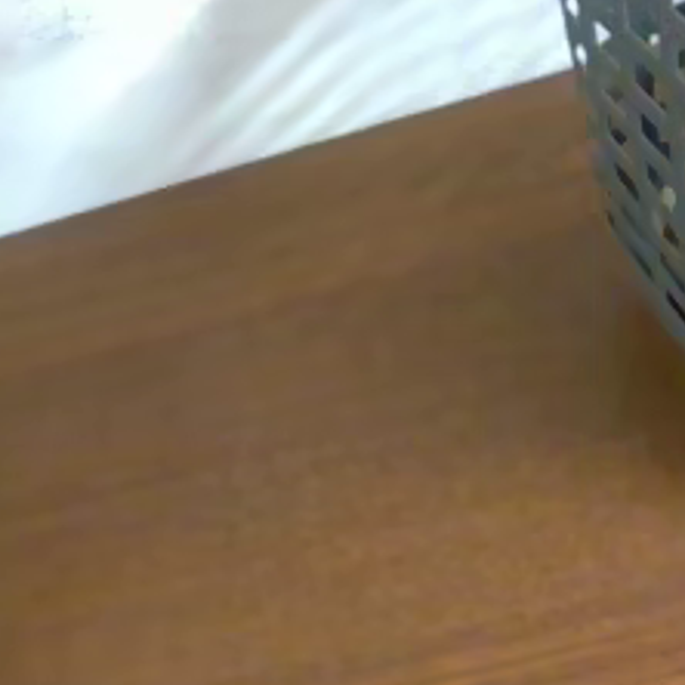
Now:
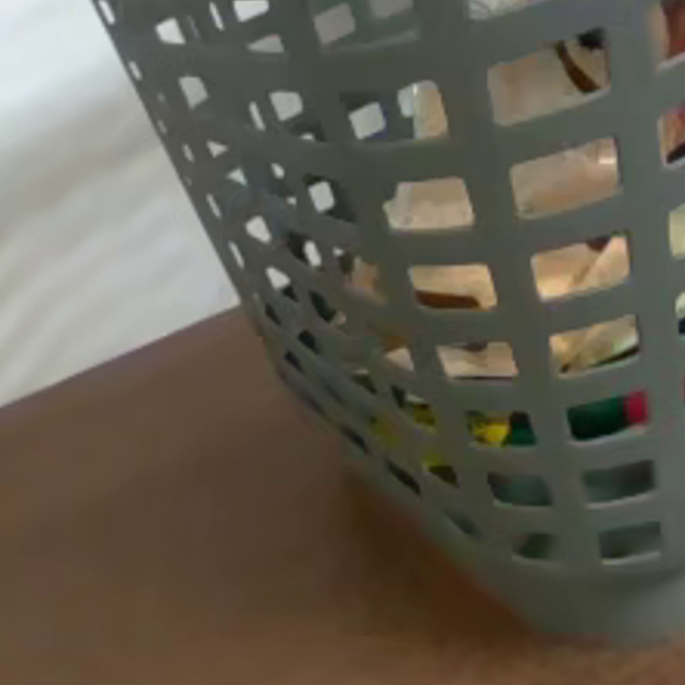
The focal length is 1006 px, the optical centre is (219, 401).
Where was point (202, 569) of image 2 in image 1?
[500, 372]
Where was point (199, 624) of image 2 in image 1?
[497, 425]
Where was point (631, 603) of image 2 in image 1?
out of view
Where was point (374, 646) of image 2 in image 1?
[653, 482]
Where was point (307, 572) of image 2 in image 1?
[597, 398]
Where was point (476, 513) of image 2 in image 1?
out of view
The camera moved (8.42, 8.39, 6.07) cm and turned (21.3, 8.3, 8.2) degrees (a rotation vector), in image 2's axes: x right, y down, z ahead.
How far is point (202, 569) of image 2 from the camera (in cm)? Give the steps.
In image 1: (500, 372)
Lens distortion: small
With the camera's turn undone = (500, 372) rotated by (-21.3, -8.3, -8.2) degrees = (378, 723)
Disparity in x = 378 - 202 = 176 px
Pixels from centre = 378 - 219 = 159 px
Depth = (focal length × move right - pixels from centre × move ahead) / disparity = (1006 × 8.42 - 159 × 6.07) / 176 = (8470.52 - 965.13) / 176 = 7505.39 / 176 = 42.6 cm
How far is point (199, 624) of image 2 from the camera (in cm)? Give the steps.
In image 1: (497, 425)
Lens distortion: small
With the camera's turn undone = (497, 425) rotated by (-21.3, -8.3, -8.2) degrees = (387, 780)
Disparity in x = 387 - 199 = 188 px
Pixels from centre = 387 - 219 = 168 px
Depth = (focal length × move right - pixels from centre × move ahead) / disparity = (1006 × 8.42 - 168 × 6.07) / 188 = (8470.52 - 1019.76) / 188 = 7450.76 / 188 = 39.6 cm
